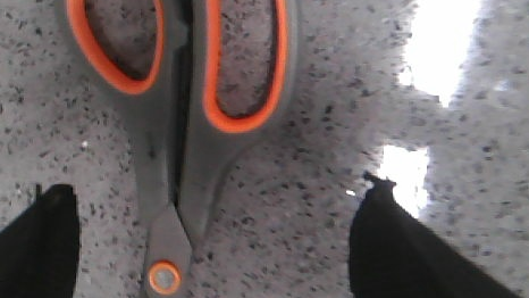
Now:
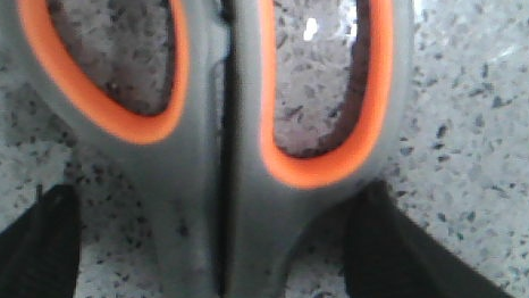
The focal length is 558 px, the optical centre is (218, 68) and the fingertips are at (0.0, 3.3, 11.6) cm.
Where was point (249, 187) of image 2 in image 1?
[194, 128]
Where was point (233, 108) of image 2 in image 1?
[190, 78]
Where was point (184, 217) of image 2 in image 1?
[153, 145]
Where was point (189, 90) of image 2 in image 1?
[161, 61]
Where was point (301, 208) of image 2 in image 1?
[227, 147]
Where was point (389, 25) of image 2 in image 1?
[286, 30]
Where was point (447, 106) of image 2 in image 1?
[332, 92]
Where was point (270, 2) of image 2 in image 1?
[217, 12]
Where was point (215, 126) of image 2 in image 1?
[180, 91]
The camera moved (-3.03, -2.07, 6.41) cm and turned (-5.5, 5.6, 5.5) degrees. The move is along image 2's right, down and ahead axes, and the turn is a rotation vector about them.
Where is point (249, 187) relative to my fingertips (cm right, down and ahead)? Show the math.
In image 1: (194, 128)
Lens distortion: small
Corrected for the turn = (194, 128) rotated by (5.5, -5.6, -5.5) degrees = (143, 79)
Shift in y = 79 - 187 = -108 px
Pixels from centre = 79 - 68 = 11 px
Depth = (focal length · move down - pixels from centre · move ahead) / shift = (558 · (-2.07) - 11 · 6.41) / (-108) = (-1155.06 - 70.51) / (-108) = -1225.57 / (-108) = 11.3 cm
Right of the camera = (x - centre x) · depth / focal length = (249 - 218) · 11.3 / 558 = 0.6 cm
Down from the camera = (y - centre y) · depth / focal length = (187 - 68) · 11.3 / 558 = 2.4 cm
From the fingertips = (right, down, depth) - fingertips = (0.6, 2.4, 11.3) - (0.0, 3.3, 11.6) = (0.6, -0.9, -0.3) cm
Would closing now pinch that exact spot? yes
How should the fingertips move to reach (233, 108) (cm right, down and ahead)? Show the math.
In image 1: (190, 78)
Lens distortion: small
Corrected for the turn = (190, 78) rotated by (5.5, -5.6, -5.5) degrees = (133, 30)
Shift in x = 133 - 233 = -100 px
Pixels from centre = 133 - 218 = -85 px
Depth = (focal length · move right - pixels from centre · move ahead) / shift = (558 · (-3.03) - (-85) · 6.41) / (-100) = (-1690.74 - (-544.85)) / (-100) = -1145.89 / (-100) = 11.5 cm
Right of the camera = (x - centre x) · depth / focal length = (233 - 218) · 11.5 / 558 = 0.3 cm
Down from the camera = (y - centre y) · depth / focal length = (108 - 68) · 11.5 / 558 = 0.8 cm
From the fingertips = (right, down, depth) - fingertips = (0.3, 0.8, 11.5) - (0.0, 3.3, 11.6) = (0.3, -2.5, -0.1) cm
Would closing now pinch that exact spot? no
